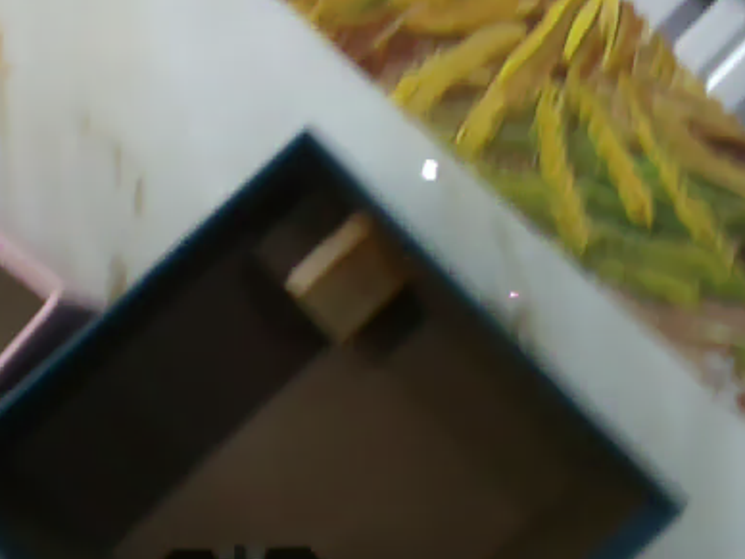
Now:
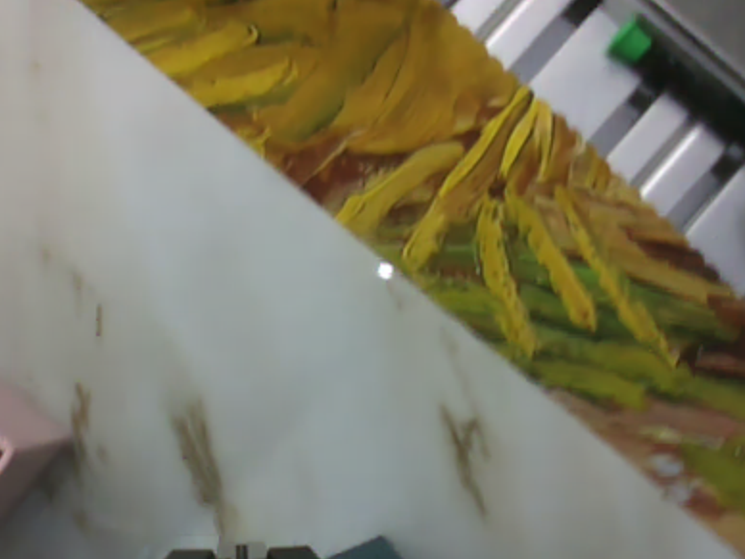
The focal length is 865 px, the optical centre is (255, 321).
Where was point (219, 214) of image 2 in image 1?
[268, 87]
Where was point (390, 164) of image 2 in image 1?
[448, 43]
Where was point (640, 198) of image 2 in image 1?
[705, 92]
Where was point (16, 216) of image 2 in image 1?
[56, 79]
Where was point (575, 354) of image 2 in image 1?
[628, 249]
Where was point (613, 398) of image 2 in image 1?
[665, 296]
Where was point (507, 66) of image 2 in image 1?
out of view
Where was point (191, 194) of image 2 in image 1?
[239, 66]
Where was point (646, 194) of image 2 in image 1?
[711, 88]
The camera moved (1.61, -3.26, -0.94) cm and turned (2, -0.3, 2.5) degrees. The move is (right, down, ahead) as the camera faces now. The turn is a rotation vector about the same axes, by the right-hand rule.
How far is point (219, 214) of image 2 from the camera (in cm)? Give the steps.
In image 1: (268, 87)
Lens distortion: small
Without the rotation = (268, 87) rotated by (-2, 0.3, -2.5) degrees = (263, 119)
Parallax in y = 119 − 214 = -95 px
Pixels from centre = 119 − 321 = -202 px
Depth = (focal length × move down − pixels from centre × move ahead) / parallax = (865 × (-3.26) − (-202) × (-0.94)) / (-95) = (-2819.9 − 189.88) / (-95) = -3009.78 / (-95) = 31.7 cm
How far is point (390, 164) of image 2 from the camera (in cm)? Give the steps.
In image 1: (448, 43)
Lens distortion: small
Without the rotation = (448, 43) rotated by (-2, 0.3, -2.5) degrees = (439, 68)
Parallax in y = 68 − 164 = -96 px
Pixels from centre = 68 − 321 = -253 px
Depth = (focal length × move down − pixels from centre × move ahead) / parallax = (865 × (-3.26) − (-253) × (-0.94)) / (-96) = (-2819.9 − 237.82) / (-96) = -3057.72 / (-96) = 31.9 cm
